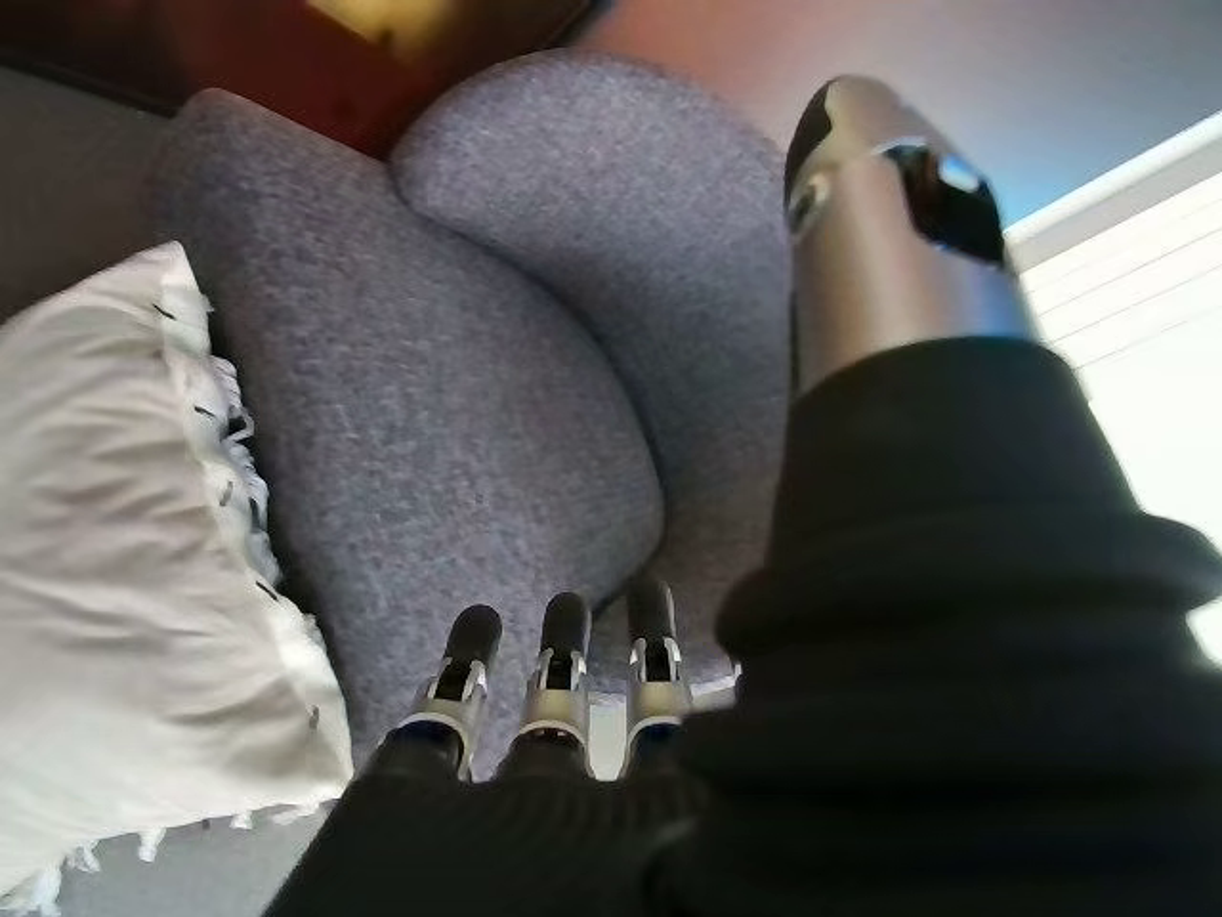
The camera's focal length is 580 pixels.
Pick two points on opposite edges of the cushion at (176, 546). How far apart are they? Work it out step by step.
Actual size ≈ 38.4 cm
Endpoints: (176, 243), (176, 826)
Apparent size = 826 - 243 = 583 px
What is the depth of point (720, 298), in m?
0.851
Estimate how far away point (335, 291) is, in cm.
48.3
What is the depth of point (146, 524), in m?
0.351
